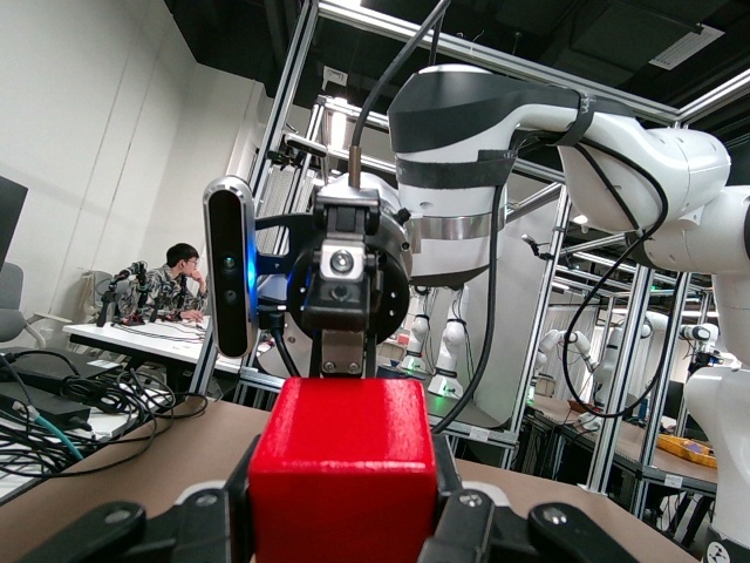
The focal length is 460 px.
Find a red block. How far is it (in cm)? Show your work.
Pixel: (342, 480)
Edge pixels: (249, 470), (435, 470)
Apparent size = 435 - 249 = 186 px
Physical size ≈ 4.6 cm
Distance from the camera = focal length · physical size / apparent size = 460 · 4.6 / 186 = 11.4 cm
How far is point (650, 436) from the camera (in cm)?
211.7
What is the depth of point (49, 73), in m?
3.070
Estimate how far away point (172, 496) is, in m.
0.668
